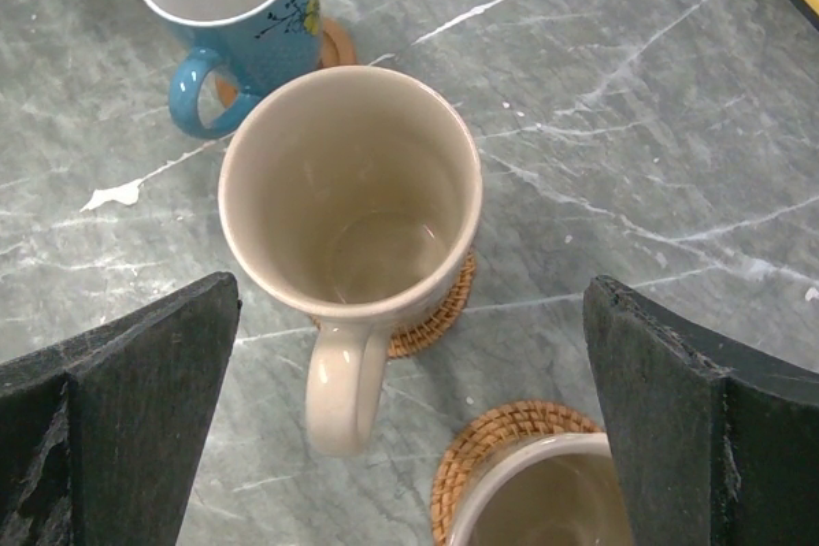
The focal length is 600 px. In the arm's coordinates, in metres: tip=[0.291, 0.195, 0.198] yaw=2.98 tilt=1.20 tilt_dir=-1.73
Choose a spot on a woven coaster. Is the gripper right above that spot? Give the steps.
Woven coaster: at (411, 340)
Spot straight below the gripper: (429, 360)
Offset right in the picture: about -0.010 m
Offset up in the picture: about 0.011 m
Picture right, in the arm's axes = (cos(yaw), sin(yaw)) = (cos(2.98), sin(2.98)) = (-0.987, 0.161)
Picture up, in the arm's axes = (-sin(yaw), cos(yaw)) = (-0.161, -0.987)
Move = offset right * picture right + offset up * picture up = -0.010 * (-0.987, 0.161) + 0.011 * (-0.161, -0.987) = (0.008, -0.012) m
Goal = tip + move = (0.291, 0.195) + (0.008, -0.012) = (0.299, 0.183) m
Distance to move = sqrt(0.008^2 + (-0.012)^2) = 0.014 m
Lined up (within 0.02 m)? 0.014 < 0.02, so yes
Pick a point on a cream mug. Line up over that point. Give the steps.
Cream mug: at (351, 173)
Spot straight below the gripper: (429, 360)
Offset right in the picture: about -0.034 m
Offset up in the picture: about 0.077 m
Picture right, in the arm's axes = (cos(yaw), sin(yaw)) = (cos(2.98), sin(2.98)) = (-0.987, 0.161)
Picture up, in the arm's axes = (-sin(yaw), cos(yaw)) = (-0.161, -0.987)
Move = offset right * picture right + offset up * picture up = -0.034 * (-0.987, 0.161) + 0.077 * (-0.161, -0.987) = (0.021, -0.081) m
Goal = tip + move = (0.291, 0.195) + (0.021, -0.081) = (0.312, 0.114) m
Distance to move = sqrt(0.021^2 + (-0.081)^2) = 0.084 m
Already lined up (within 0.02 m)? 0.084 >= 0.02, so no
